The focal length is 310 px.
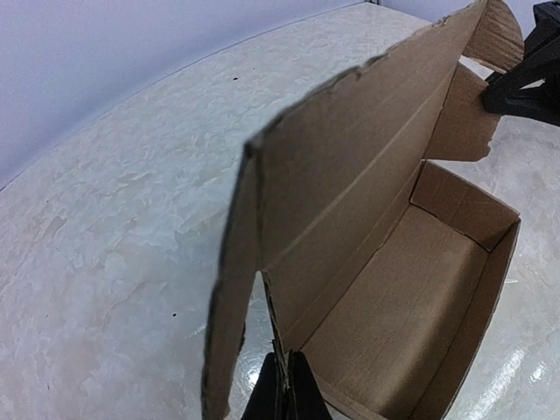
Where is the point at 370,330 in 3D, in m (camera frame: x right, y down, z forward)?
(0.062, 0.083, 0.197)

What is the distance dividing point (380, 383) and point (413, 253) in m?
0.10

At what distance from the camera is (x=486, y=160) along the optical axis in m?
0.29

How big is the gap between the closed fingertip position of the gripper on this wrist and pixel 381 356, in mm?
123

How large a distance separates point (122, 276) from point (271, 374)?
229 mm

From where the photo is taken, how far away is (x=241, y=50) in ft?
1.64

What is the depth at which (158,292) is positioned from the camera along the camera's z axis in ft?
0.80

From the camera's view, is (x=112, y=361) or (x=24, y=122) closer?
(x=112, y=361)

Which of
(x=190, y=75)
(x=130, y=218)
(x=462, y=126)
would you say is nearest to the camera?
(x=462, y=126)

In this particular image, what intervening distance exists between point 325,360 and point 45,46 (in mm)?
550

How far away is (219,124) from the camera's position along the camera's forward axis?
36.7 cm

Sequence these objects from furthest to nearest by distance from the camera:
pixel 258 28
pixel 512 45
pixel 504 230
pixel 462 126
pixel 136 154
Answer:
pixel 258 28, pixel 136 154, pixel 504 230, pixel 462 126, pixel 512 45

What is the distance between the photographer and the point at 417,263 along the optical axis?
224mm

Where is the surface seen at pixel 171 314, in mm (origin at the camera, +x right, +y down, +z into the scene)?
(-89, 84, 230)

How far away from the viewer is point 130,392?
0.19 metres

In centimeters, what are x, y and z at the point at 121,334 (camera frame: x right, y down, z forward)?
(-13.4, 10.4, 22.2)

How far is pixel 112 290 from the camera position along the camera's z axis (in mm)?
248

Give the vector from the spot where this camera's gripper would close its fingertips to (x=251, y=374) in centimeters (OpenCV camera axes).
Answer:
(-2.2, 6.3, 9.9)

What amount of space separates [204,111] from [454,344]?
0.38 metres

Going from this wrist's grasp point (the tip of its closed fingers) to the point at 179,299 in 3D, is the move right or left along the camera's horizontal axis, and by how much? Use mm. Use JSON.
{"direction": "left", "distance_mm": 84}

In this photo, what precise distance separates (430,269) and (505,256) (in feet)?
0.20

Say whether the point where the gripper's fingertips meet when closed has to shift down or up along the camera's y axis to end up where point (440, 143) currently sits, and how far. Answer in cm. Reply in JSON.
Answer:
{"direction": "up", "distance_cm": 10.0}

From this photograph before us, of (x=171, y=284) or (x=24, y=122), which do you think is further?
(x=24, y=122)

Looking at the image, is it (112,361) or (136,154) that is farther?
(136,154)

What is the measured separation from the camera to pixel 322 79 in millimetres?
404

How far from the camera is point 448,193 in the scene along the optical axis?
0.23 metres

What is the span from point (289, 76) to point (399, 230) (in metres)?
0.29
